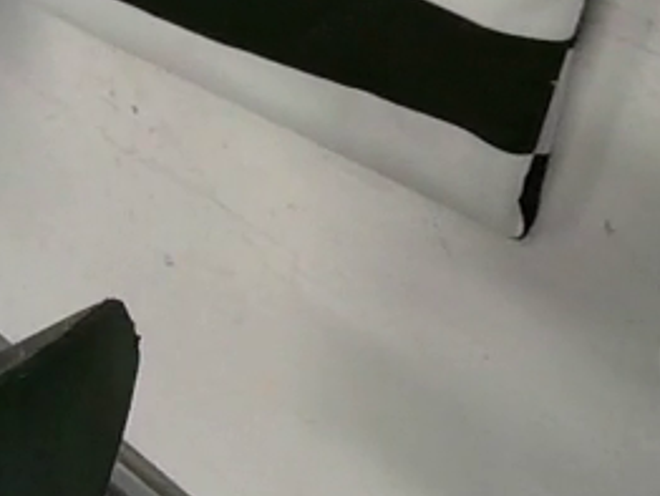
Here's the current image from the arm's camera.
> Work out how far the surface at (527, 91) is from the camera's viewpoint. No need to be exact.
16 centimeters
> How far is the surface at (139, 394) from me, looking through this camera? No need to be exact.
28 centimeters
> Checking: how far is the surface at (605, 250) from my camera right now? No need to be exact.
17 centimeters
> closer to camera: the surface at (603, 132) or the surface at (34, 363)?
The surface at (34, 363)
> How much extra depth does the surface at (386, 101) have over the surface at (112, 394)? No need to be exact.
4 centimeters
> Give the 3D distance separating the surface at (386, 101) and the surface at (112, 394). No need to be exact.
7 centimeters
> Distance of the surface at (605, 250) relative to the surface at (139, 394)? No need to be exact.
16 centimeters
